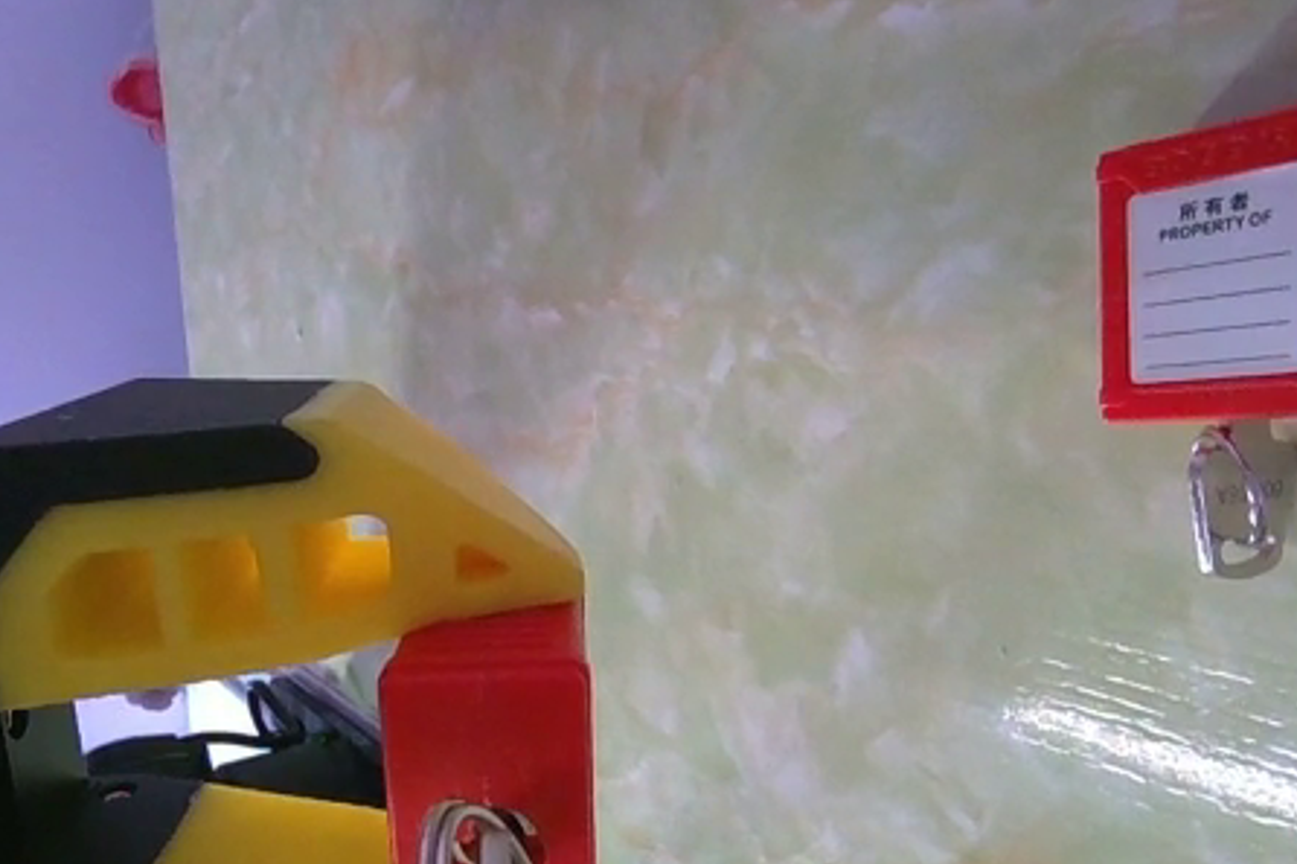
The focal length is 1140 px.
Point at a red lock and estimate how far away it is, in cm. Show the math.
Position in the image: (1254, 237)
Endpoints: (1257, 121), (1261, 418)
Size in pixels = √((1261 − 1257)² + (418 − 121)²) = 297 px
Actual size ≈ 4.4 cm
Distance from the camera = focal length × actual size ÷ size in pixels = 1140 × 4.4 ÷ 297 = 16.9 cm
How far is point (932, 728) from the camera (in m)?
0.261
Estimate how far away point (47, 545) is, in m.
0.106
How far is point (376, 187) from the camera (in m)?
0.447
